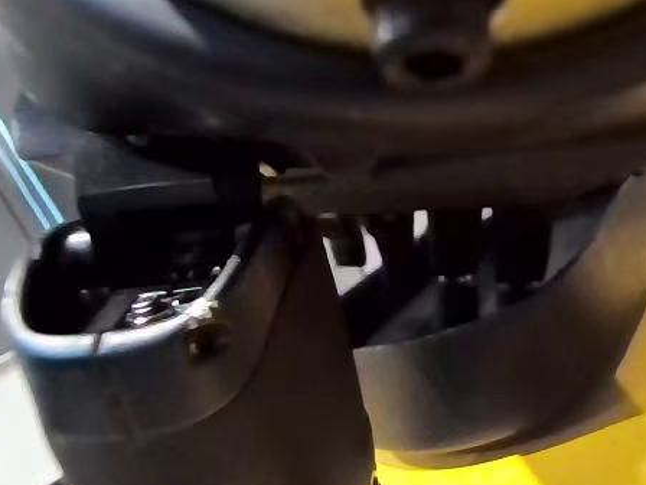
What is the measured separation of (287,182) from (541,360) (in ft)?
0.198

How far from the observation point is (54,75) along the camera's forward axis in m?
0.064

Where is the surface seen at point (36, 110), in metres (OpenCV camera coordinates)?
(-0.042, -0.019, 0.072)

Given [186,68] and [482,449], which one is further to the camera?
[482,449]

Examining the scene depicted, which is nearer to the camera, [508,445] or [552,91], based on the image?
[552,91]

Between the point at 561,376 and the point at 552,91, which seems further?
the point at 561,376

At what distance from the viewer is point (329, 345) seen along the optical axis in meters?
0.076

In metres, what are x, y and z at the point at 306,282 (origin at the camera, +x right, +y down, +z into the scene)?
(-0.003, 0.006, 0.071)

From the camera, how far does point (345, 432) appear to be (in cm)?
7.9

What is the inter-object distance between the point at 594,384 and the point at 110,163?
100 mm

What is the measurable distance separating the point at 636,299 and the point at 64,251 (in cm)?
13.0

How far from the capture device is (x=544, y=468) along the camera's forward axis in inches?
3.22

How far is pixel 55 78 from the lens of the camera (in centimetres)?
6.4

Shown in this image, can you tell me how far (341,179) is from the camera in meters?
0.071

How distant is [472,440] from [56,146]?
0.302 feet

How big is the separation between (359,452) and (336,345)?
0.024 m

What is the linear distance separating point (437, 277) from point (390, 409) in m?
0.036

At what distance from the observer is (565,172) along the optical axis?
6.4 centimetres

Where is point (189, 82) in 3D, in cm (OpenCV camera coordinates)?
(-1.5, -1.9, 5.6)

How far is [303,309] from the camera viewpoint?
70 millimetres

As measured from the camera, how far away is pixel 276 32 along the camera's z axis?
0.052 metres
